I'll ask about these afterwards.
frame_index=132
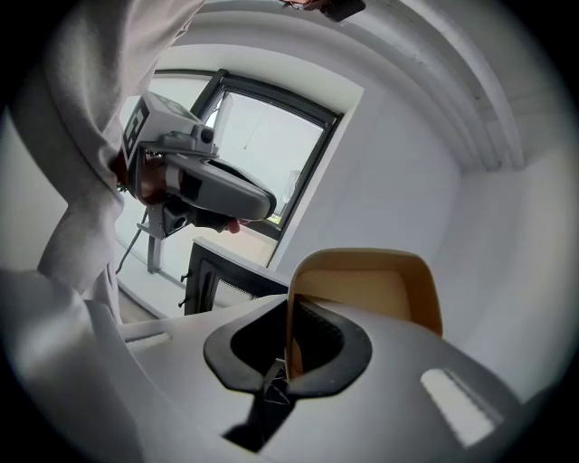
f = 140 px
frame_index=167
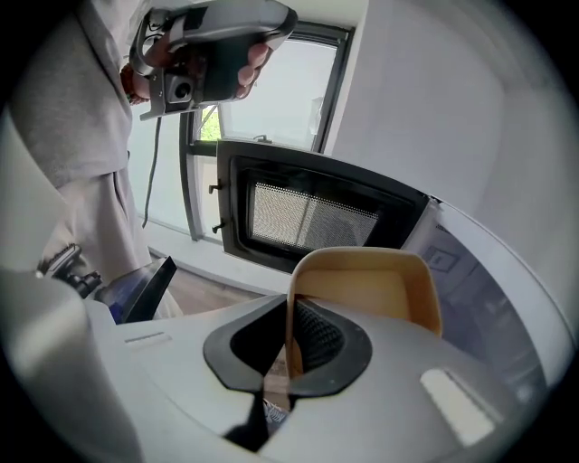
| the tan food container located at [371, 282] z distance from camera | 131 millimetres. |
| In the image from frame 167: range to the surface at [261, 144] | 169 millimetres. |
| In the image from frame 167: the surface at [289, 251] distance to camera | 274 millimetres. |
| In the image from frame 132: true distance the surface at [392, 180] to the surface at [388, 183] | 29 millimetres. |
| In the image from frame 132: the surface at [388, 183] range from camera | 558 millimetres. |
